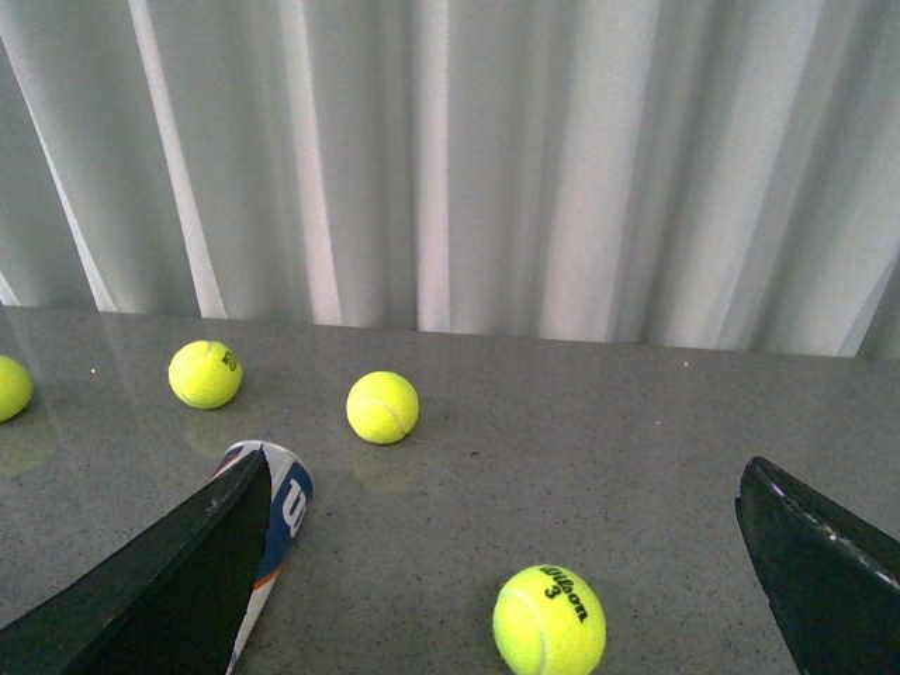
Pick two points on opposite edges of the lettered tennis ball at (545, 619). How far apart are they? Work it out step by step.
True size ~ 6.6 cm
Endpoints: (492, 619), (605, 619)
Size in pixels = 605 - 492 = 113 px
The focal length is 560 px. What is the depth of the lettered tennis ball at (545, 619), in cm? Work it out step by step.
Distance = focal length * true size / size in pixels = 560 * 6.6 / 113 = 32.7 cm
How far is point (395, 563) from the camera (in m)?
0.42
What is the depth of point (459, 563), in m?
0.42
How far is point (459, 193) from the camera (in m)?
0.63
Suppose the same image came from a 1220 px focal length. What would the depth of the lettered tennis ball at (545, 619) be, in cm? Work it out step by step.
Distance = focal length * true size / size in pixels = 1220 * 6.6 / 113 = 71.3 cm
